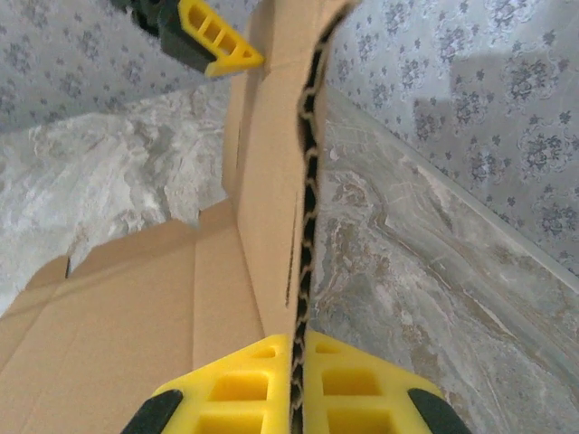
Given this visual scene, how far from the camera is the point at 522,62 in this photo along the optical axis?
1.324ft

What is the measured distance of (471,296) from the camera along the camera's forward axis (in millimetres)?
399

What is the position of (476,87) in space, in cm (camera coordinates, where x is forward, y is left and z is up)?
(46.5, -24.6, 17.3)

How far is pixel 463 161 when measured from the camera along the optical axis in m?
0.527

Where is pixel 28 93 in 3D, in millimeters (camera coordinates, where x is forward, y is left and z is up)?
(650, 487, 230)

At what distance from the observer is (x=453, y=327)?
0.373m

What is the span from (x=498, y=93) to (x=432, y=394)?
485mm

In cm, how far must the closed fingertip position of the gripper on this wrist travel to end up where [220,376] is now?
2.8

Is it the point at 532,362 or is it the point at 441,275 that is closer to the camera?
the point at 532,362

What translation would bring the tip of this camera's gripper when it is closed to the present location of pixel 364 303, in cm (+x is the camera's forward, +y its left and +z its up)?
(30.0, -8.1, -6.0)

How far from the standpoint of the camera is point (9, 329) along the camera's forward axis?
0.365 m

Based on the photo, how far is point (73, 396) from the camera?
0.299 meters

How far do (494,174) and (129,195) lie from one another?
0.519 meters

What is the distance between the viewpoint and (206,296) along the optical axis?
36.3cm

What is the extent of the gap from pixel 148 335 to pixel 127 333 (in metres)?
0.025

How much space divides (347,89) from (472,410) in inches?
23.28

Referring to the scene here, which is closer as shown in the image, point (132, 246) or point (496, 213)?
point (132, 246)

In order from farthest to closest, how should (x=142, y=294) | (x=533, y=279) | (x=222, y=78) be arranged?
(x=222, y=78) → (x=533, y=279) → (x=142, y=294)

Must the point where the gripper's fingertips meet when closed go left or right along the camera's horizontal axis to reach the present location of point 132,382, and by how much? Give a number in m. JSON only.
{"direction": "left", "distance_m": 0.138}

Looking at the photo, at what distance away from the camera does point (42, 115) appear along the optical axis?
2.247 feet

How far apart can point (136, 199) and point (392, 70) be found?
45.7cm

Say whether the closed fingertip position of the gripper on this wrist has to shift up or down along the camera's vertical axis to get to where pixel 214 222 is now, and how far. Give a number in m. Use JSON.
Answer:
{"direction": "up", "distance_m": 0.028}

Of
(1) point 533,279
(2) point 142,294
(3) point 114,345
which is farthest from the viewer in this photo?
(1) point 533,279

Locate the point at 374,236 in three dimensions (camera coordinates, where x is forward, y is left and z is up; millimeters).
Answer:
(459, -108, -25)

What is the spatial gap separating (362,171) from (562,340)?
0.320 m

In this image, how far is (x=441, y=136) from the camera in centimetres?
54.6

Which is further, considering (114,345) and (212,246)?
(212,246)
